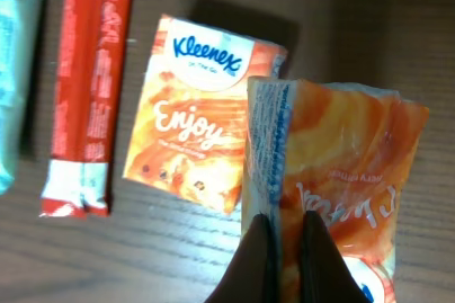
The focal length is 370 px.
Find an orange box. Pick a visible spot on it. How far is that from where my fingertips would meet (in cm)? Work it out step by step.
Where the fingertips would meet: pixel (280, 246), depth ~ 9.5 cm
Orange box: pixel (186, 153), depth ~ 15.2 cm
Ahead = object depth - fingertip depth = 15.2 - 9.5 = 5.7 cm
Right of the fingertips ~ -3.9 cm
Down from the fingertips ~ -1.8 cm
Straight-line distance = sqrt(ahead**2 + right**2 + down**2) = sqrt(5.7**2 + (-3.9)**2 + (-1.8)**2) = 7.1 cm
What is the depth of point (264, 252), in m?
0.075
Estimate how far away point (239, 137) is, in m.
0.150
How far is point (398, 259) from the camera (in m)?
0.179
